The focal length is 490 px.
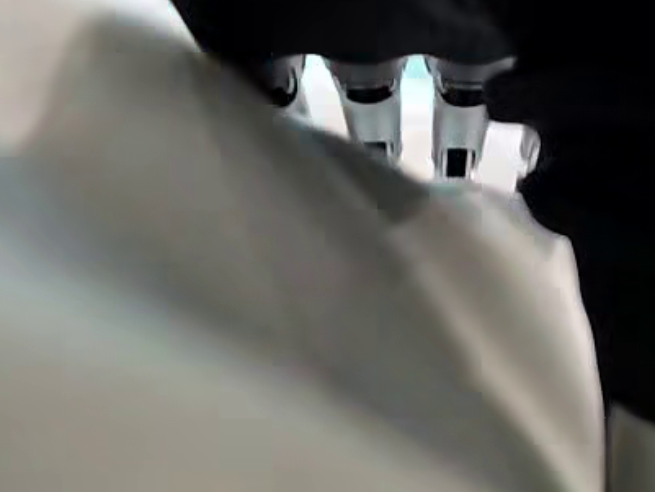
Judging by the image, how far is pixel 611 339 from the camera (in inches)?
2.33

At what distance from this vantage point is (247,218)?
0.307 ft

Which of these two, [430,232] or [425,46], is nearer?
[425,46]

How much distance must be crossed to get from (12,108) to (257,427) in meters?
0.079

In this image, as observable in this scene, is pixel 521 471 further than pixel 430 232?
No

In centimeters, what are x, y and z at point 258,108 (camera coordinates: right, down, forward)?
(-1.4, -2.8, 10.5)

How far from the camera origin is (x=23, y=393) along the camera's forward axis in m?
0.066

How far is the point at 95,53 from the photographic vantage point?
4.39 inches

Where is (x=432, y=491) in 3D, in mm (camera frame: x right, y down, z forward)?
(14, 33, 65)

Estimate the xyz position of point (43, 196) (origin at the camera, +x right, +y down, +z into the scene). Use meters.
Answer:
(-0.046, -0.008, 0.089)

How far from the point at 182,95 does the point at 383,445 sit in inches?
3.09

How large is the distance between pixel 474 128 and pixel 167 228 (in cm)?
8.5

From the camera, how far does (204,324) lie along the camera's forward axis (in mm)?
76

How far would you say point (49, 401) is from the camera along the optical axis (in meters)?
0.066

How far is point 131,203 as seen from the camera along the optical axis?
9.4 centimetres

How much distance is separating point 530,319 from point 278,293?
4.8cm

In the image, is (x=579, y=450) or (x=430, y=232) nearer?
(x=579, y=450)

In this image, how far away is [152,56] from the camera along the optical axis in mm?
112

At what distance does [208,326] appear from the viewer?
0.249ft

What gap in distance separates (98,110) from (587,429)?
0.108m
